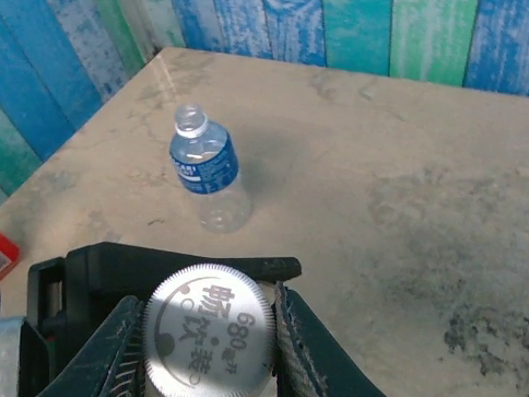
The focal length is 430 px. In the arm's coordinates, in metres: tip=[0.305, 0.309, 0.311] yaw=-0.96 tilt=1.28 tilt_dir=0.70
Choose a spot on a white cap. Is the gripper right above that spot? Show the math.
White cap: pixel (208, 326)
Spot straight below the gripper: (211, 316)
Gap right in the image ≈ 0.002 m
Gap up in the image ≈ -0.008 m
Image right, in the arm's axes = (cos(yaw), sin(yaw)) = (cos(-0.96), sin(-0.96)) = (0.574, -0.819)
Image up, in the arm's axes = (-sin(yaw), cos(yaw)) = (0.819, 0.574)
Move = gap right × image right + gap up × image up = 0.002 × (0.574, -0.819) + (-0.008) × (0.819, 0.574) = (-0.005, -0.006) m
Target = tip + move = (0.305, 0.309) + (-0.005, -0.006) = (0.300, 0.303) m
Distance to move = √((-0.005)² + (-0.006)²) = 0.008 m
Lined up (within 0.02 m)? 0.008 < 0.02, so yes
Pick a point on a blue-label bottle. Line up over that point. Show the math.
Blue-label bottle: pixel (207, 167)
Spot straight below the gripper: (211, 316)
Gap right in the image ≈ -0.060 m
Gap up in the image ≈ 0.248 m
Image right, in the arm's axes = (cos(yaw), sin(yaw)) = (cos(-0.96), sin(-0.96)) = (0.574, -0.819)
Image up, in the arm's axes = (-sin(yaw), cos(yaw)) = (0.819, 0.574)
Move = gap right × image right + gap up × image up = -0.060 × (0.574, -0.819) + 0.248 × (0.819, 0.574) = (0.169, 0.191) m
Target = tip + move = (0.305, 0.309) + (0.169, 0.191) = (0.474, 0.500) m
Distance to move = √(0.169² + 0.191²) = 0.255 m
Lined up to begin with (within 0.02 m)? 0.255 ≥ 0.02, so no
